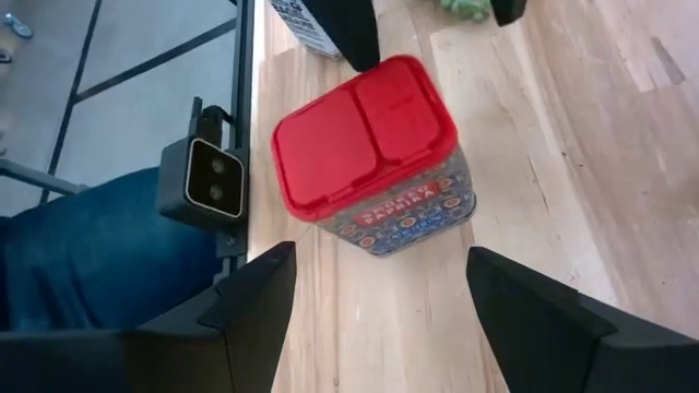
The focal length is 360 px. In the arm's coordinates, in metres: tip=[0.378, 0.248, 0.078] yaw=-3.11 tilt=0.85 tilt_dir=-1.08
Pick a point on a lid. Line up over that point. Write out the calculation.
Lid: pixel (372, 134)
Where the gripper would land: (446, 290)
Error right in the image ≈ -0.001 m
Error up in the image ≈ 0.043 m
Image right, in the arm's axes = (cos(yaw), sin(yaw)) = (cos(-3.11), sin(-3.11)) = (-1.000, -0.032)
Image up, in the arm's axes = (-sin(yaw), cos(yaw)) = (0.032, -1.000)
Move = error right · image right + error up · image up = -0.001 · (-1.000, -0.032) + 0.043 · (0.032, -1.000) = (0.002, -0.043) m
Goal = tip + move = (0.378, 0.248) + (0.002, -0.043) = (0.380, 0.205) m
Length of the move = √(0.002² + (-0.043)²) = 0.043 m
Lined up before moving (within 0.02 m)? 0.043 ≥ 0.02, so no
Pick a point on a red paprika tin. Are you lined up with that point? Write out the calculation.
Red paprika tin: pixel (375, 178)
Where the gripper would land: (446, 290)
Error right in the image ≈ -0.002 m
Error up in the image ≈ 0.028 m
Image right, in the arm's axes = (cos(yaw), sin(yaw)) = (cos(-3.11), sin(-3.11)) = (-1.000, -0.032)
Image up, in the arm's axes = (-sin(yaw), cos(yaw)) = (0.032, -1.000)
Move = error right · image right + error up · image up = -0.002 · (-1.000, -0.032) + 0.028 · (0.032, -1.000) = (0.003, -0.028) m
Goal = tip + move = (0.378, 0.248) + (0.003, -0.028) = (0.381, 0.220) m
Length of the move = √(0.003² + (-0.028)²) = 0.028 m
Lined up (within 0.02 m)? 0.028 ≥ 0.02, so no
